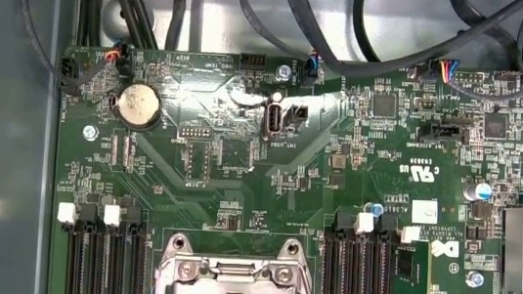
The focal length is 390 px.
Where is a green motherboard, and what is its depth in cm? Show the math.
Position in the image: (241, 158)
Edges: (52, 239), (505, 258)
Span in the image = √((505 − 52)² + (258 − 239)²) = 453 px
Actual span ≈ 22.7 cm
Distance = focal length × actual span / span in the image = 390 × 22.7 / 453 = 19.5 cm
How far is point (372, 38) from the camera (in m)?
0.211
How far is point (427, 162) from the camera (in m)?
0.196
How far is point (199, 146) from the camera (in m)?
0.194
